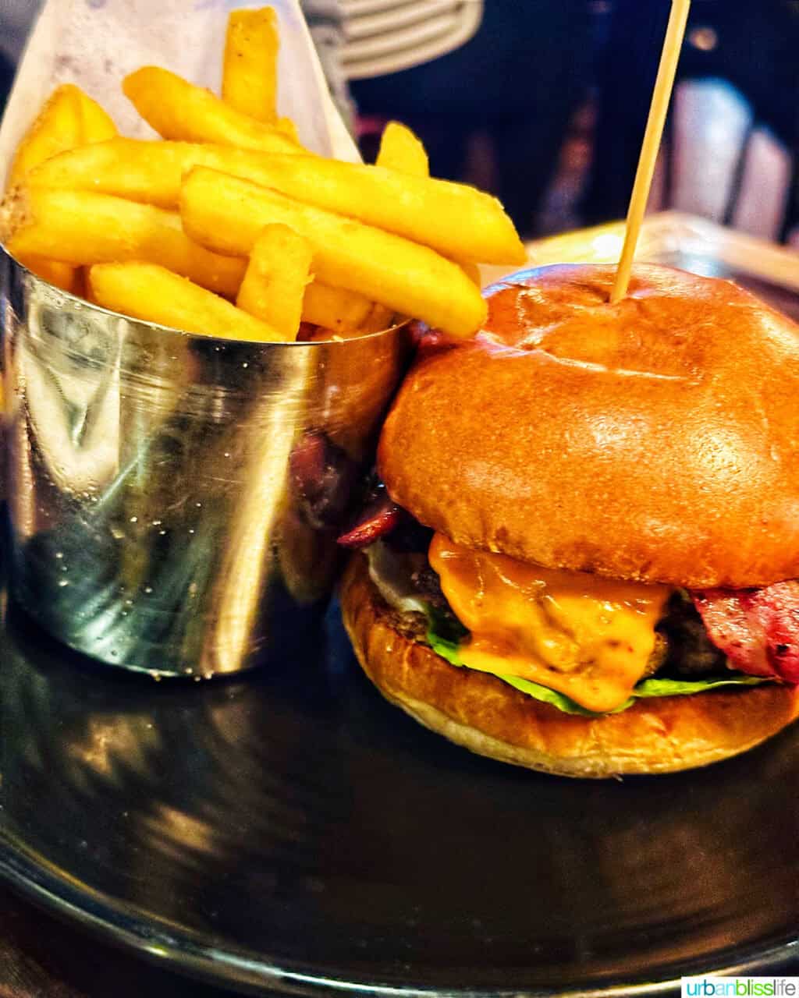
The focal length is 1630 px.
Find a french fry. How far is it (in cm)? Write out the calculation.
Position in the image: (307, 182)
Edges: (35, 171), (510, 223)
Size in the image = sqrt((510 - 35)^2 + (223 - 171)^2) = 478 px
Real size ≈ 9.7 cm
Depth = focal length * real size / size in the image = 1630 * 9.7 / 478 = 33.1 cm
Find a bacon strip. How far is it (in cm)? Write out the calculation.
Position in the image: (373, 522)
Edges: (345, 547), (395, 503)
Size in the image = sqrt((395 - 345)^2 + (547 - 503)^2) = 67 px
Real size ≈ 1.5 cm
Depth = focal length * real size / size in the image = 1630 * 1.5 / 67 = 36.5 cm
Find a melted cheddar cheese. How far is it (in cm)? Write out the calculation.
Position in the image: (552, 624)
Edges: (430, 560), (648, 660)
Size in the image = sqrt((648 - 430)^2 + (660 - 560)^2) = 240 px
Real size ≈ 5.2 cm
Depth = focal length * real size / size in the image = 1630 * 5.2 / 240 = 35.3 cm
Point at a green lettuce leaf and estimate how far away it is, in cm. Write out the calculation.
Position in the image: (564, 702)
Edges: (430, 645), (768, 681)
Size in the image = sqrt((768 - 430)^2 + (681 - 645)^2) = 340 px
Real size ≈ 7.6 cm
Depth = focal length * real size / size in the image = 1630 * 7.6 / 340 = 36.4 cm
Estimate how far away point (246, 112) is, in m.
0.353
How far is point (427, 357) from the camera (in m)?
0.364
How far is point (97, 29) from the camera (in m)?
0.394
